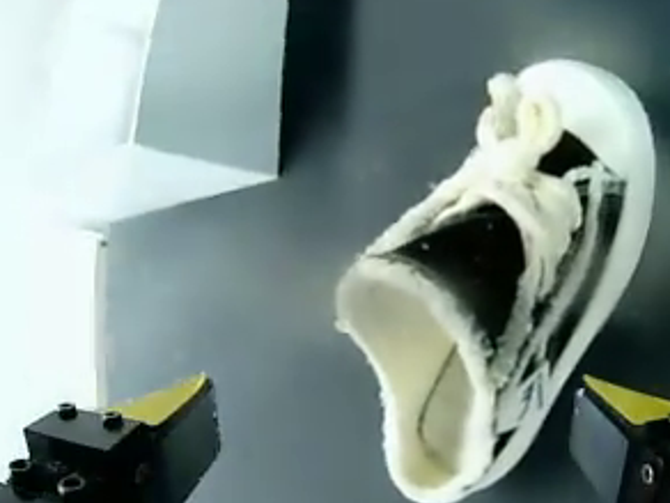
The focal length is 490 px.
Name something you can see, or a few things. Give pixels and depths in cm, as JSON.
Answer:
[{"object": "shoe", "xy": [499, 267], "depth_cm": 18.0}]

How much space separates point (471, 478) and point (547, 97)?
0.623 ft

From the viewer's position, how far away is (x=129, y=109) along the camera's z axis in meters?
0.68

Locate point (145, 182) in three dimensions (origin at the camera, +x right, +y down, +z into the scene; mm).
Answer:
(-181, -62, 433)

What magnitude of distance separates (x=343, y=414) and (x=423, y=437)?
112 millimetres

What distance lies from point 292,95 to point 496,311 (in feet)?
1.01

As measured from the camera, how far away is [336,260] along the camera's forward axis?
0.37 meters

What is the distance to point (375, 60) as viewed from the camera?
14.06 inches

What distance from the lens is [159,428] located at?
89 millimetres

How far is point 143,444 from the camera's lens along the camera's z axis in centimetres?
8.3

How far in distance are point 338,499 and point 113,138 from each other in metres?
0.58

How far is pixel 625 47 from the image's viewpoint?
0.752 ft

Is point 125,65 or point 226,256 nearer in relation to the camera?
point 226,256

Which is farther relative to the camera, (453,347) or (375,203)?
(375,203)

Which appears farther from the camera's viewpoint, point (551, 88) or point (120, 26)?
point (120, 26)

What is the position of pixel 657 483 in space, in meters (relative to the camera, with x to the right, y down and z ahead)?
(0.053, 0.042, 0.063)

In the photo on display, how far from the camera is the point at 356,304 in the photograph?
233 mm

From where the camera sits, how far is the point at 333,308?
0.37 metres
